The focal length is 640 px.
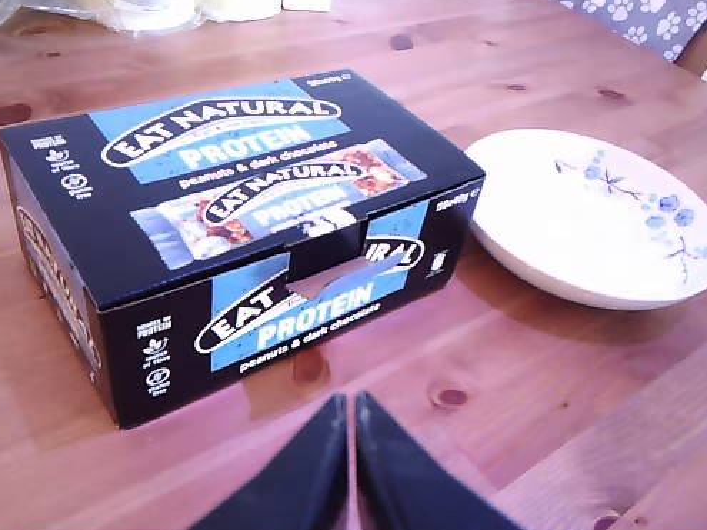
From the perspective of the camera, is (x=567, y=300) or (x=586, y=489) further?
(x=567, y=300)

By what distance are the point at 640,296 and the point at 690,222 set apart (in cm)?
12.5

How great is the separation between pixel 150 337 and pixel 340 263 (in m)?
0.105

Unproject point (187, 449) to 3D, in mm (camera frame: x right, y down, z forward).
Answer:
(-83, 92, 319)

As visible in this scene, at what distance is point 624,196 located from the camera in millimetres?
531

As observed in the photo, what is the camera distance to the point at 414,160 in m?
0.376

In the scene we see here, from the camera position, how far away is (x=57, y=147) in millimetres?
329

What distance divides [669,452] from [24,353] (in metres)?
0.360

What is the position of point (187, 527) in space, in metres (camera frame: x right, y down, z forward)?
(-0.075, 0.120, 0.291)

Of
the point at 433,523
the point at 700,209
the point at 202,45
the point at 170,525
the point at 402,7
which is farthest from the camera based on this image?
the point at 402,7

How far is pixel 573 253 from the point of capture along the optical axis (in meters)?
0.476

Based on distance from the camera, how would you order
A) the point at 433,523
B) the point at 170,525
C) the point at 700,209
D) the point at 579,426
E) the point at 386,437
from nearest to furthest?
the point at 433,523 < the point at 386,437 < the point at 170,525 < the point at 579,426 < the point at 700,209

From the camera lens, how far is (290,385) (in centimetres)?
35.8

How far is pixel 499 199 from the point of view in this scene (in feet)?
1.662

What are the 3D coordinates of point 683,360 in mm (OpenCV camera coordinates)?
(212, 62, 425)

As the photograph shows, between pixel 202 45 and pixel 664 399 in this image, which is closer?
pixel 664 399

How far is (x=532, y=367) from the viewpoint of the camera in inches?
15.70

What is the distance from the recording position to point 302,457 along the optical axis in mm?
101

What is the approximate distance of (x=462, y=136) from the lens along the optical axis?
0.587 meters

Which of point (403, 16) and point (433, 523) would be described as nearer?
point (433, 523)

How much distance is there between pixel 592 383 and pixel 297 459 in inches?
13.30

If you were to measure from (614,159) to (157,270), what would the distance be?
0.405m

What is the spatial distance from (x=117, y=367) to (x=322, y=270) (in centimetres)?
11.0
